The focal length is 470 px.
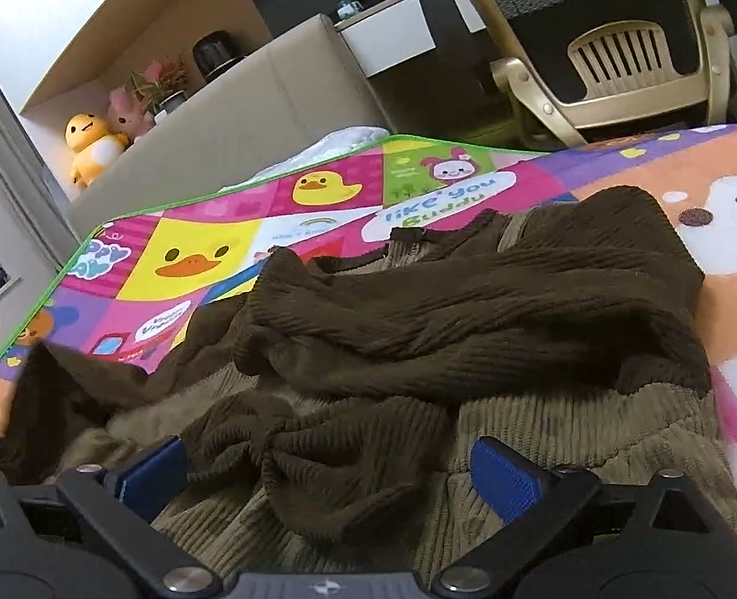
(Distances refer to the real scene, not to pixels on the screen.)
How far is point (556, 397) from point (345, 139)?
1.05 metres

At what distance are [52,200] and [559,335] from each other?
285.4 centimetres

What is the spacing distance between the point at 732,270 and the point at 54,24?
208.2cm

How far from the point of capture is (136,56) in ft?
5.87

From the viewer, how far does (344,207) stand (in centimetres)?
74.2

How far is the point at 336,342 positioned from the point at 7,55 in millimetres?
2251

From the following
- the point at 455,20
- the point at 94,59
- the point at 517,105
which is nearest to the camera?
the point at 455,20

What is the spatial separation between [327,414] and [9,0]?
7.476 ft

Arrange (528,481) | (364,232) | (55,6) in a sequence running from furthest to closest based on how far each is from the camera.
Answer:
(55,6), (364,232), (528,481)

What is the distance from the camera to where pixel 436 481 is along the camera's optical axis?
0.497 feet

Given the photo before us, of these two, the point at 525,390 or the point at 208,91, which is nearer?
the point at 525,390

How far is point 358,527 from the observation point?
5.22 inches

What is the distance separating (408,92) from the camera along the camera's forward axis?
1377mm

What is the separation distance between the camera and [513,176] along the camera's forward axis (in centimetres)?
39.6

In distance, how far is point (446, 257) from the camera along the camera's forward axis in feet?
0.94

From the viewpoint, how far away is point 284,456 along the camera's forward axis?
0.17 meters

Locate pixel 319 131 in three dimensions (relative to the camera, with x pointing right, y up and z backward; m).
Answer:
(-0.129, 0.470, -1.263)

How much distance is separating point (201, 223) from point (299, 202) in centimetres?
16.8

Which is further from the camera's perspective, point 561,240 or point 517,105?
point 517,105

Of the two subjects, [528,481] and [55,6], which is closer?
[528,481]

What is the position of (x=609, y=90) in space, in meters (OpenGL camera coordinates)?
(0.445, 0.388, -0.728)

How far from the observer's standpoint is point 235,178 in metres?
1.41

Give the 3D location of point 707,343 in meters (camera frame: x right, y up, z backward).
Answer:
(0.143, -0.015, -0.162)
